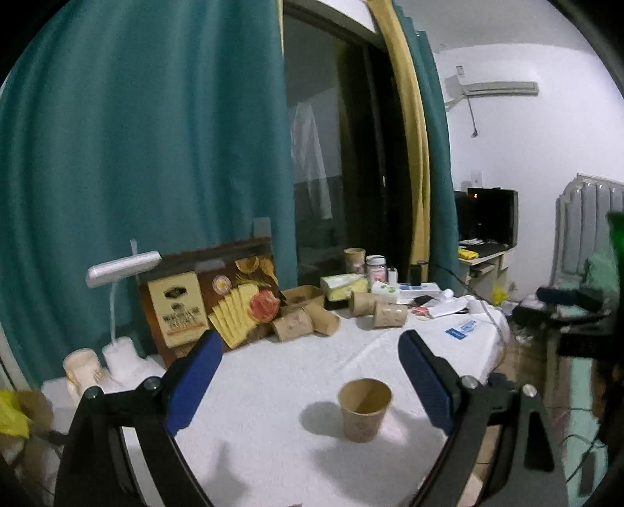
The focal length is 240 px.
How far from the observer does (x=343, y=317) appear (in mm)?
680

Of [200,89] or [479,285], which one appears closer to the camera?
[200,89]

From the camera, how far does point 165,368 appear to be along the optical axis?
46.4 centimetres

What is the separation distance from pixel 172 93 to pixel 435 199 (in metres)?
1.23

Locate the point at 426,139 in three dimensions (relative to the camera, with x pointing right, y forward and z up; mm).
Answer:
(613, 1014, 662)

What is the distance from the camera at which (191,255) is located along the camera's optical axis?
1.520ft

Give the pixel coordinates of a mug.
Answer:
(82, 367)

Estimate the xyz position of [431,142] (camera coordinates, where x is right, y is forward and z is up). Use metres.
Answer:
(0.647, 1.024, 0.652)

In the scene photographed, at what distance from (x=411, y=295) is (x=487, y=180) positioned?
174.6 cm

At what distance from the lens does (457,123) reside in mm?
1670

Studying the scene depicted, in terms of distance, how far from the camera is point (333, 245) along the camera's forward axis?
5.218 feet

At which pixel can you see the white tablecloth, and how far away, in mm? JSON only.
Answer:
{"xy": [273, 390], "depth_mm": 413}

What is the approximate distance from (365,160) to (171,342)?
4.303ft

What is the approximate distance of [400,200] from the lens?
3.946 ft

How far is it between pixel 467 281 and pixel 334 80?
1.54 metres

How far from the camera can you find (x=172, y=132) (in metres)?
0.46

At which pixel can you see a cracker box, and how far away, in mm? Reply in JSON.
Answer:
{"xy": [211, 304], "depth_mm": 503}

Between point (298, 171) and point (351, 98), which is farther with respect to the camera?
point (298, 171)

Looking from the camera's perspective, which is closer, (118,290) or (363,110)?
(118,290)

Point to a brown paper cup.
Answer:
(365, 410)

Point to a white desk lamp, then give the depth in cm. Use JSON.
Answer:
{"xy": [121, 273], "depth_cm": 31.1}

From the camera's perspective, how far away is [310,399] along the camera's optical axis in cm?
38.7
